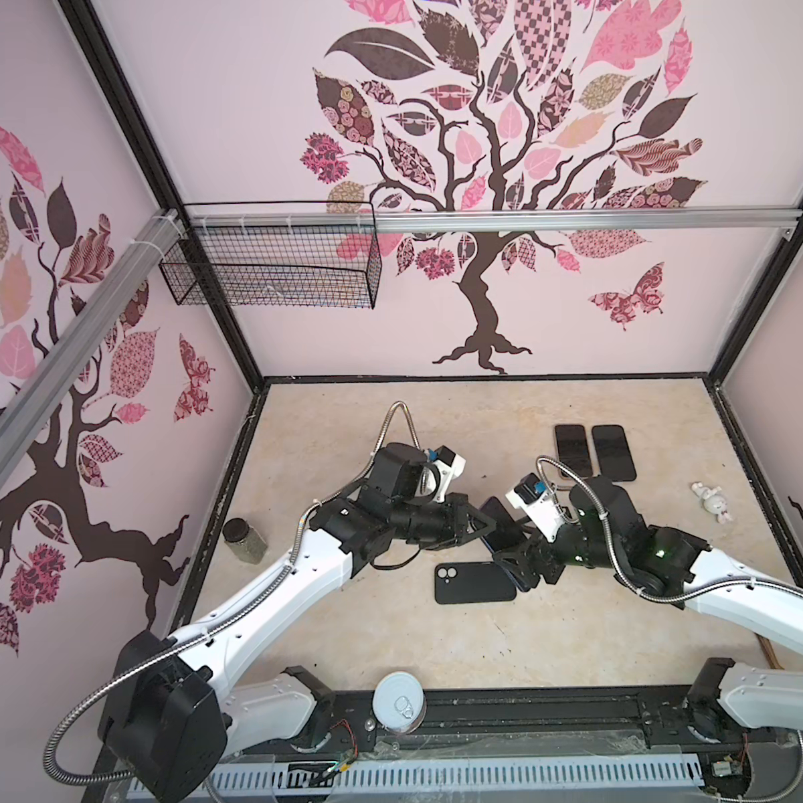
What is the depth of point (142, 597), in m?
0.845
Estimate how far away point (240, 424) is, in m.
1.203
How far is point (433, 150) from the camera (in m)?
0.862
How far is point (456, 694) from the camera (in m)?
0.786
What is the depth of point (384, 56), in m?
0.750
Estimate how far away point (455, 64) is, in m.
0.762
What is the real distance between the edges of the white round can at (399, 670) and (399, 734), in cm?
8.6
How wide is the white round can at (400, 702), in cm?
8.1
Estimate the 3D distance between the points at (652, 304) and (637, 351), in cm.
13.1
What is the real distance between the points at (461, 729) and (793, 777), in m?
0.487
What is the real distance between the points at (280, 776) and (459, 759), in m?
0.265
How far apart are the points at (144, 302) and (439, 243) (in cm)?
55.7
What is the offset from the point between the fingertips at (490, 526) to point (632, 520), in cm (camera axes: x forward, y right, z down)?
-15.5, 16.6, -4.1
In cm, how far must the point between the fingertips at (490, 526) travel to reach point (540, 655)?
26.3
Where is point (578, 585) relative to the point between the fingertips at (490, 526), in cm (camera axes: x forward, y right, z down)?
15.1, 17.0, 14.0
